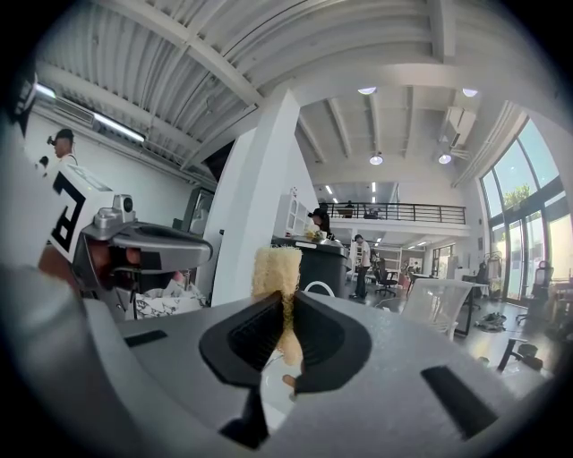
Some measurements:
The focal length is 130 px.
- I want to know how far the spot at pixel <382, 184> is from the camera.
- Maybe 5.46 meters.
- Calculate the distance from the spot at pixel <348, 112> to the spot at pixel <210, 176>.
- approx 5.23 meters
- Say which is nearer to the lens: the spot at pixel <402, 173> or the spot at pixel <210, 176>.
- The spot at pixel <210, 176>, it seems.
